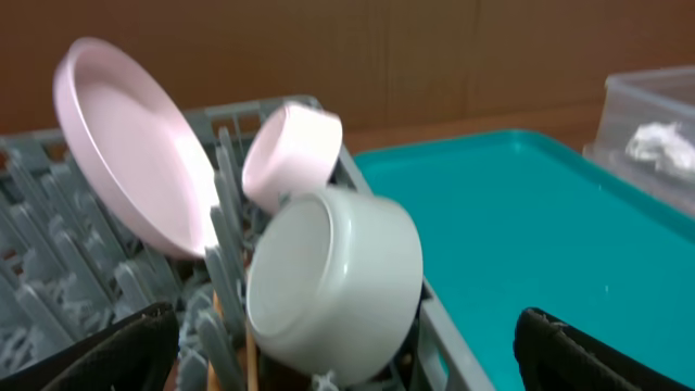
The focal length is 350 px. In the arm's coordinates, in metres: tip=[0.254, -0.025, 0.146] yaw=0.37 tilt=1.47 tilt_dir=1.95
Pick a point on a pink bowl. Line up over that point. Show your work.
Pink bowl: at (134, 144)
Where the gripper would land: below the picture
Error right in the picture: about -0.182 m
Error up in the picture: about 0.208 m
Picture right, in the arm's axes = (cos(yaw), sin(yaw)) = (cos(0.37), sin(0.37)) = (0.932, 0.362)
Picture up, in the arm's axes = (-sin(yaw), cos(yaw)) = (-0.362, 0.932)
Move = error right * picture right + error up * picture up = -0.182 * (0.932, 0.362) + 0.208 * (-0.362, 0.932) = (-0.245, 0.128) m
Target = tip + move = (0.254, -0.025) + (-0.245, 0.128) = (0.009, 0.103) m
Length of the move = sqrt((-0.245)^2 + 0.128^2) = 0.276 m
Lined up already (within 0.02 m)? 0.276 >= 0.02, so no
